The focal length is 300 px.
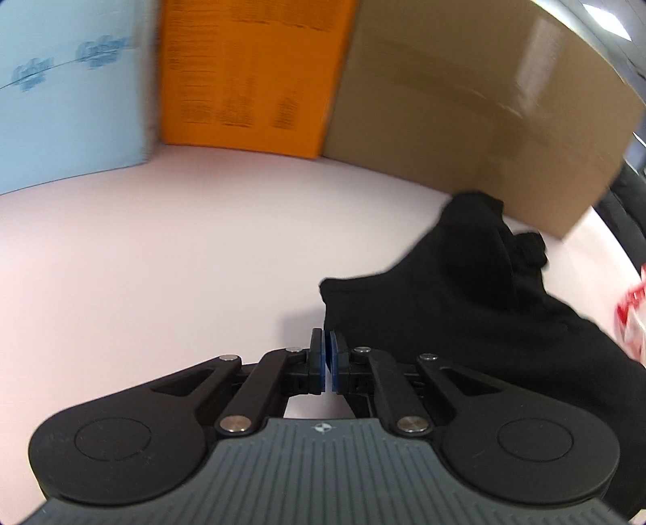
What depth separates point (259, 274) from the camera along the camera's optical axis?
208 millimetres

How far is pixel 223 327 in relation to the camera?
17.6 cm

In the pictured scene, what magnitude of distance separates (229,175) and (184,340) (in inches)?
6.97

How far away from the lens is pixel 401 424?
61mm

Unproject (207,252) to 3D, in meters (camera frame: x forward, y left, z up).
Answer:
(0.211, 0.086, 0.011)

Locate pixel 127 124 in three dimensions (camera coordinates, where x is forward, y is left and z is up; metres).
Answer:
(0.238, 0.204, 0.149)

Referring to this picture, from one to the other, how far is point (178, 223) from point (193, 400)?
192 millimetres

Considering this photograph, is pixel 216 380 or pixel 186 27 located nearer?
pixel 216 380

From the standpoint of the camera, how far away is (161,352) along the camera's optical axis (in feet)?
0.509

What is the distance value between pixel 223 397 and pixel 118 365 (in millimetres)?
113

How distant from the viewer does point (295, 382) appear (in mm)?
94

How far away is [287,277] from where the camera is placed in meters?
0.211

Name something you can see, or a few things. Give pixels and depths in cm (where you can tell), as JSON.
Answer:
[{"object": "limp black garment", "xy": [464, 306]}, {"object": "pink bench", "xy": [161, 242], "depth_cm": 20.9}]

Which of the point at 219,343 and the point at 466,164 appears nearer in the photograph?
the point at 219,343

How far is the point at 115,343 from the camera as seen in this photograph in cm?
15.0

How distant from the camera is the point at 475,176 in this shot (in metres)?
0.330

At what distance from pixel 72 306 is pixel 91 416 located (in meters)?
0.156
